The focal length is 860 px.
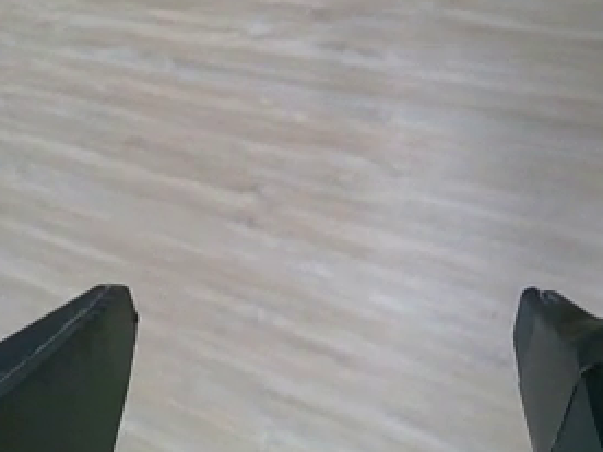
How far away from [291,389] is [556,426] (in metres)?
0.19

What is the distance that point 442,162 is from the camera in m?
0.25

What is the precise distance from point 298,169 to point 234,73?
40 mm

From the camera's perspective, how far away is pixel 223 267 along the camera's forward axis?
31.3cm

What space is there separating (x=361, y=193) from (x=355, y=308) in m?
0.04

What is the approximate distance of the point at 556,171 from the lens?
230 millimetres

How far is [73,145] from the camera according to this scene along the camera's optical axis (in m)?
0.35

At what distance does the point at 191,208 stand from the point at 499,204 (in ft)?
0.40

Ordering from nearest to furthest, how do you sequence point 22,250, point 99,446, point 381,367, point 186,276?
point 99,446, point 381,367, point 186,276, point 22,250

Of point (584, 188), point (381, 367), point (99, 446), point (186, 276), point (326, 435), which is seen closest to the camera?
point (99, 446)

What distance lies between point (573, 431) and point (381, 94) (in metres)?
0.15

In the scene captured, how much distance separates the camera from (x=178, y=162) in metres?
0.32

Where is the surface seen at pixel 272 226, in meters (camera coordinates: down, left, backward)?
(0.000, 0.010, -0.295)

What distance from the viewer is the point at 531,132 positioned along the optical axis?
0.760 ft

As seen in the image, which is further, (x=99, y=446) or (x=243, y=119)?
(x=243, y=119)

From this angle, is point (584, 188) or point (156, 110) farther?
point (156, 110)

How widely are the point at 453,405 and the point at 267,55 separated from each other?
0.416 ft

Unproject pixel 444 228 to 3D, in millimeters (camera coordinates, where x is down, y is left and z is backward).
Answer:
(1, -43, -255)

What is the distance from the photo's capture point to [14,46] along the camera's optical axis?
356 millimetres

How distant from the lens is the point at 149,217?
0.33 m

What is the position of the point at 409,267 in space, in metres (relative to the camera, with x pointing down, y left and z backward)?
(0.013, -0.034, -0.266)

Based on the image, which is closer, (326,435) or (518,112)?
(518,112)

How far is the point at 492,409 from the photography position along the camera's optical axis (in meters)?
0.26
